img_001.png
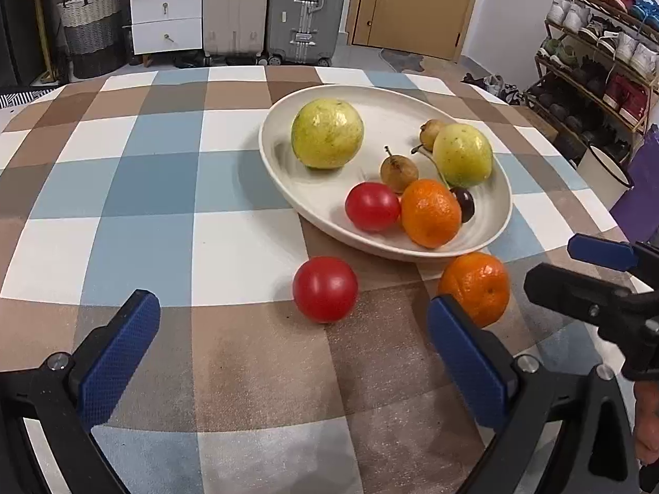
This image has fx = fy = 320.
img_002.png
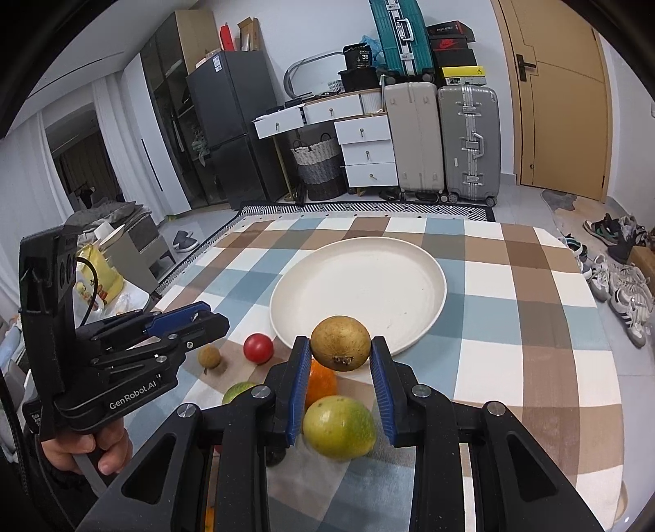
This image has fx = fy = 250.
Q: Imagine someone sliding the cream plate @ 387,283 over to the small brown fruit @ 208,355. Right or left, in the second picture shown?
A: Left.
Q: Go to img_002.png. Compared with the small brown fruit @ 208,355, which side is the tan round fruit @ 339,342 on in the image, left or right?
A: Right.
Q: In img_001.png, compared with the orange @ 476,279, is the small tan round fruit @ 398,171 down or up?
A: Up.
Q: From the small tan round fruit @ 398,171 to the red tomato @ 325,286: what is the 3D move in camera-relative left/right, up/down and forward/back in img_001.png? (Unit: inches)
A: Left: 2.2 inches, down: 2.3 inches and back: 2.8 inches.
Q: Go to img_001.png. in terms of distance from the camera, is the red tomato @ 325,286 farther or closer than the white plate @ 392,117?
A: Closer.
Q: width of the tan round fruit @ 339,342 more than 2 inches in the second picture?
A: No.
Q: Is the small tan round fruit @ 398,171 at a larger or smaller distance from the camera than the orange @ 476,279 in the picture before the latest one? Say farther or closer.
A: Farther.
